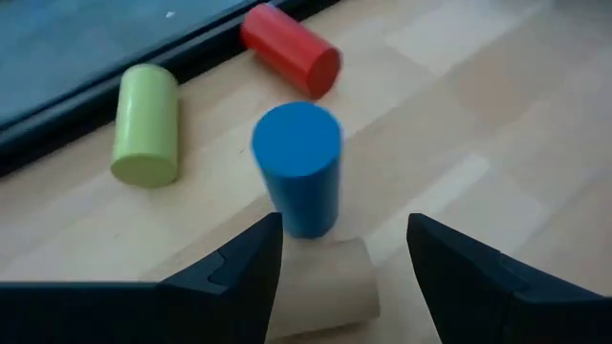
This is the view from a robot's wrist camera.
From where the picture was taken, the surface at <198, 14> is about 0.22m away.
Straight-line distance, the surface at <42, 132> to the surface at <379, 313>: 0.19m.
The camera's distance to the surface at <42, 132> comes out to 0.17m.
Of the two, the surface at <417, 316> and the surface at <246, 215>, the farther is the surface at <246, 215>.
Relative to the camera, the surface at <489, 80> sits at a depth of 0.18m.
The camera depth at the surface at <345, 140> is 0.17m.
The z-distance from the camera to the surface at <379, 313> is 0.11m.
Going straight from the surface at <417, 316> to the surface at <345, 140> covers 0.09m.
